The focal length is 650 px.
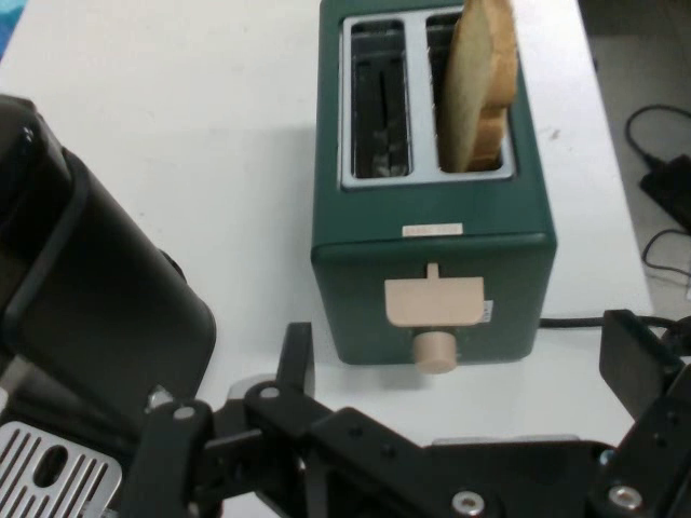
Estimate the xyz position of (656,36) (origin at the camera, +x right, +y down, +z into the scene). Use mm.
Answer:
(674, -483, 1430)

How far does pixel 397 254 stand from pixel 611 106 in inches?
46.29

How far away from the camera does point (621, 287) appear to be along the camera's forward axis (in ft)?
1.504

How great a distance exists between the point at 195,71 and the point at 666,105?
3.441 ft

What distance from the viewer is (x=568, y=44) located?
0.599 m

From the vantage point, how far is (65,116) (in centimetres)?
62.6

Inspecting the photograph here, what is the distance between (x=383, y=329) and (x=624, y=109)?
44.58 inches

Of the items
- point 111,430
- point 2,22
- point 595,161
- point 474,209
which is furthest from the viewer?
point 2,22

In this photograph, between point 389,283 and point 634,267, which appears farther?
point 634,267

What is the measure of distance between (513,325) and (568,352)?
8.1cm

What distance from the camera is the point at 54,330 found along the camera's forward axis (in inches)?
12.68

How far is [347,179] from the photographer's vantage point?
0.343m

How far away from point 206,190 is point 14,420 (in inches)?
8.91

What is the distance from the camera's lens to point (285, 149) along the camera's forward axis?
56.8 centimetres

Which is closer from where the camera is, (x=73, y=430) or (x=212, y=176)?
(x=73, y=430)

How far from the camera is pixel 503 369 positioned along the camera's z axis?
1.427 ft

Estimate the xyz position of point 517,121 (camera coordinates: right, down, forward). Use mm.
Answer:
(91, -73, 349)

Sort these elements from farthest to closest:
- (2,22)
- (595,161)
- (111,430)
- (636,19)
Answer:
(636,19) → (2,22) → (595,161) → (111,430)

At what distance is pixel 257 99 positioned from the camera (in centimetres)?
60.6

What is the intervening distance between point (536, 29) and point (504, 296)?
1.202 feet

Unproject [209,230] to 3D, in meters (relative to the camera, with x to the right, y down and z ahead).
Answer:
(-0.111, -0.023, 0.531)

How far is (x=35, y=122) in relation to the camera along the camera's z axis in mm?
306

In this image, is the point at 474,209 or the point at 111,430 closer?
the point at 474,209
